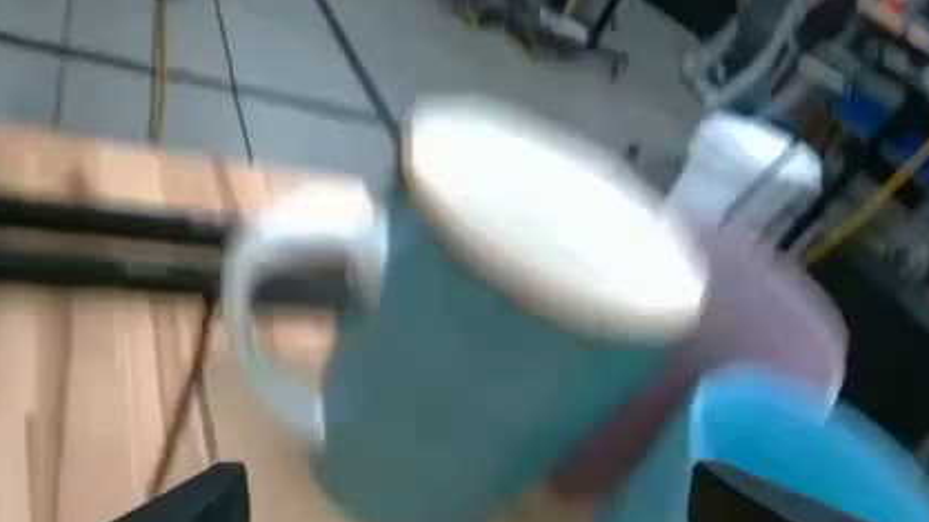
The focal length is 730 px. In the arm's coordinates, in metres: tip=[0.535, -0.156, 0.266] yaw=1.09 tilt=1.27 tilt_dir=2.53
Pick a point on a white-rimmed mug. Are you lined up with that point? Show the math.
White-rimmed mug: at (481, 340)
Going straight down, the gripper lands: below the image
Error right in the image ≈ 0.016 m
Error up in the image ≈ 0.068 m
Image right, in the arm's axes = (cos(yaw), sin(yaw)) = (cos(1.09), sin(1.09)) = (0.462, 0.887)
Image up, in the arm's axes = (-sin(yaw), cos(yaw)) = (-0.887, 0.462)
Move = error right × image right + error up × image up = 0.016 × (0.462, 0.887) + 0.068 × (-0.887, 0.462) = (-0.053, 0.046) m
Target = tip + move = (0.535, -0.156) + (-0.053, 0.046) = (0.482, -0.110) m
Length of the move = √((-0.053)² + 0.046²) = 0.070 m
Lined up (within 0.02 m)? 0.070 ≥ 0.02, so no
